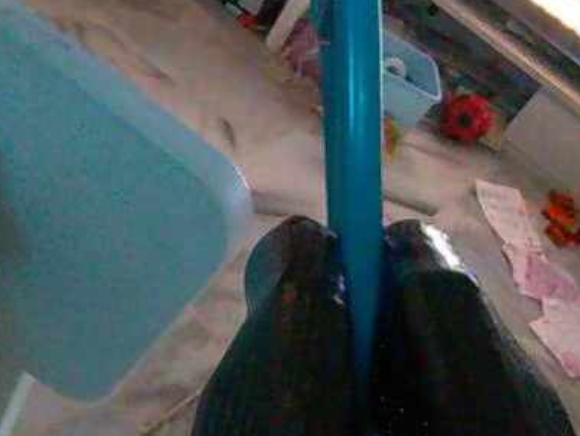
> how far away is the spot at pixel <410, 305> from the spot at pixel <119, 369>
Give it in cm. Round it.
31 centimetres
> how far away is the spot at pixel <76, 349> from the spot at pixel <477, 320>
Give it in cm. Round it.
33 centimetres
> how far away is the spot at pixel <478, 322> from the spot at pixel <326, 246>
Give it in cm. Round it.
2 centimetres
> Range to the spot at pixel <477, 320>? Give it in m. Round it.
0.07 metres
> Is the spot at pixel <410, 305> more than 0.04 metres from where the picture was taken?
Yes
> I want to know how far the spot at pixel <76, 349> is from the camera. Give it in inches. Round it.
14 inches
